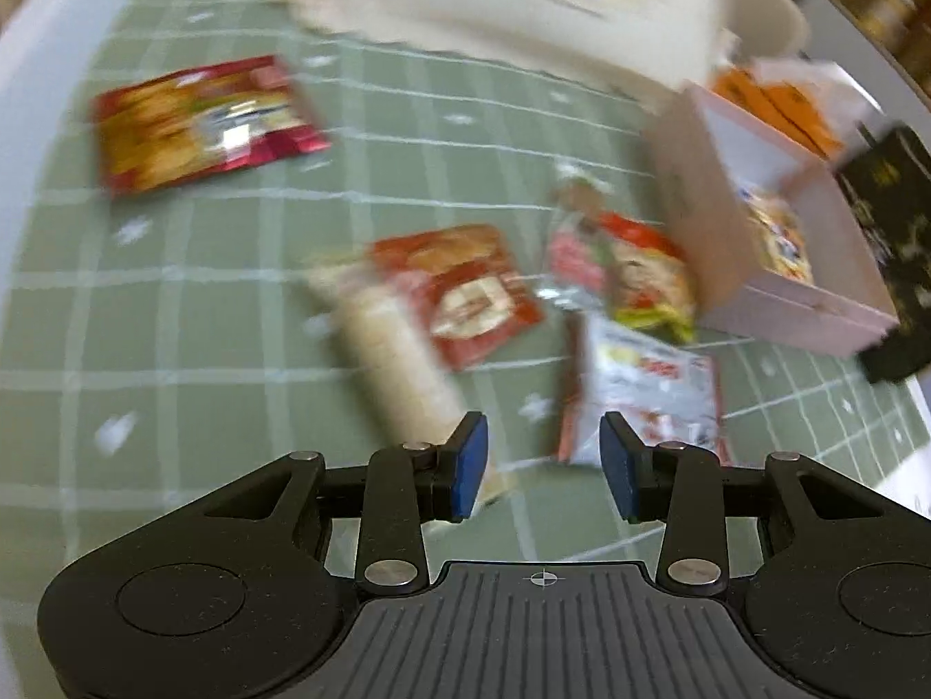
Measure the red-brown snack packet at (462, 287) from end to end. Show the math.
Real span ≈ 6.8 cm
Edge pixels: (426, 232), (500, 344)
Span in pixels = √((500 − 426)² + (344 − 232)²) = 134 px
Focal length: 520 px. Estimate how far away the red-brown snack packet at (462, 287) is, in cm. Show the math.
Distance from the camera = focal length × real span / span in pixels = 520 × 6.8 / 134 = 26.4 cm
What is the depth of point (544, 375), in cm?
25.5
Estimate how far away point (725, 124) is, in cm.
41.8
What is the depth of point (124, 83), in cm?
21.4
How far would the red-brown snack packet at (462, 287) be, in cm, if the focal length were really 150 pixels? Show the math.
Distance from the camera = focal length × real span / span in pixels = 150 × 6.8 / 134 = 7.6 cm
